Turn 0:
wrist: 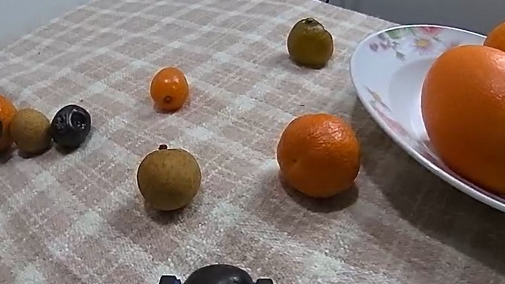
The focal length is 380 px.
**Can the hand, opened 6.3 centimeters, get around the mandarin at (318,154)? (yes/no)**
Yes

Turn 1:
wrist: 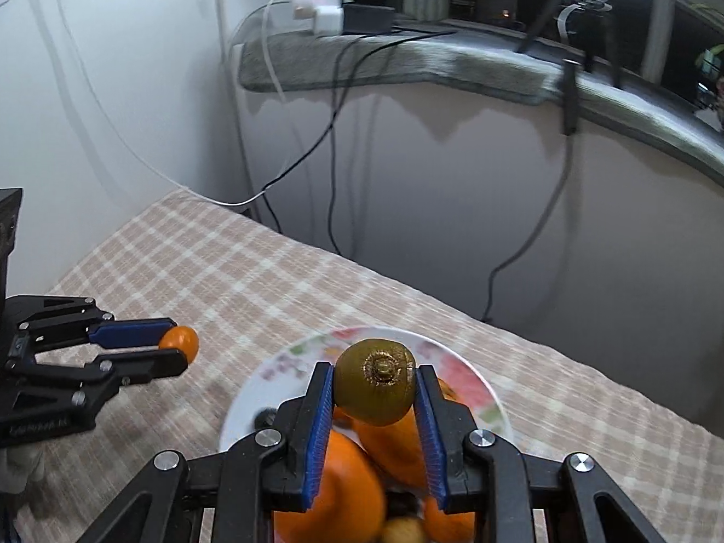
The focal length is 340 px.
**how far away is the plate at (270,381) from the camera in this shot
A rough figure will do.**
21 centimeters

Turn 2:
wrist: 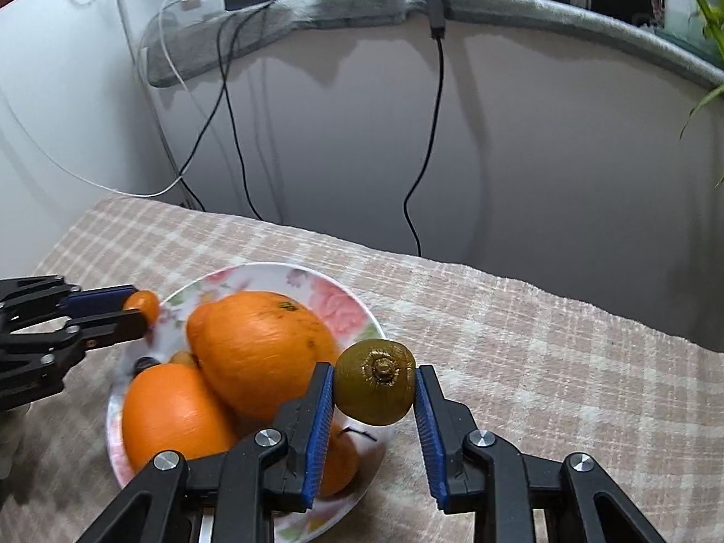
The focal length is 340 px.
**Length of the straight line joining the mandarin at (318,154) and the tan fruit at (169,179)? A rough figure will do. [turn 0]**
6 centimeters

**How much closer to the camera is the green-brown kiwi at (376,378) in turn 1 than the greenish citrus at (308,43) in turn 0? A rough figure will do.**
13 centimeters

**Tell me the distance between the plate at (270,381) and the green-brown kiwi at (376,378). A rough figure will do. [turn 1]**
13 centimeters

